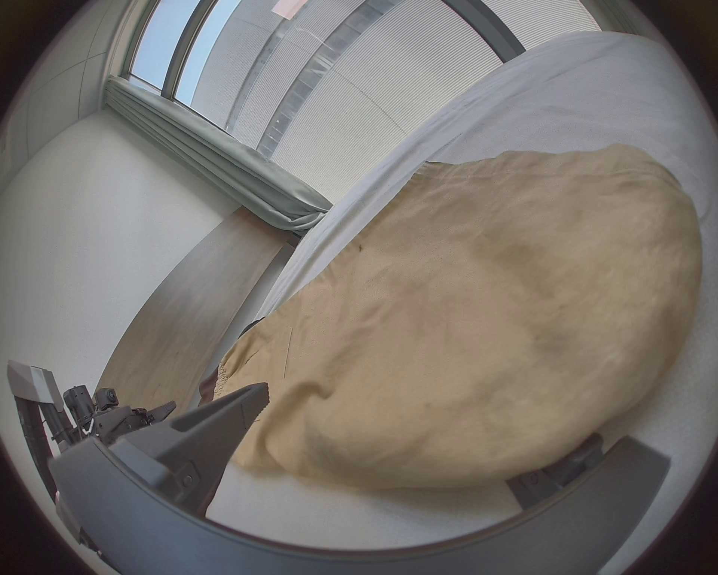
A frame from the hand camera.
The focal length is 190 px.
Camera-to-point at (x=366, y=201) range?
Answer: 40.9 cm.
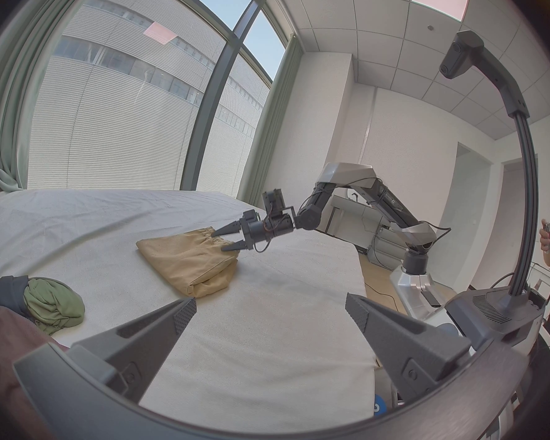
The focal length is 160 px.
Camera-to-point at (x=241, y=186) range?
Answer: 197.4 cm.
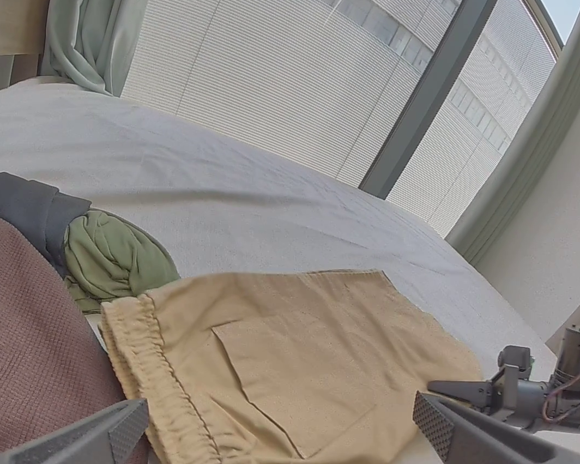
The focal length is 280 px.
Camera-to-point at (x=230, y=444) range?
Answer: 12.8 cm.
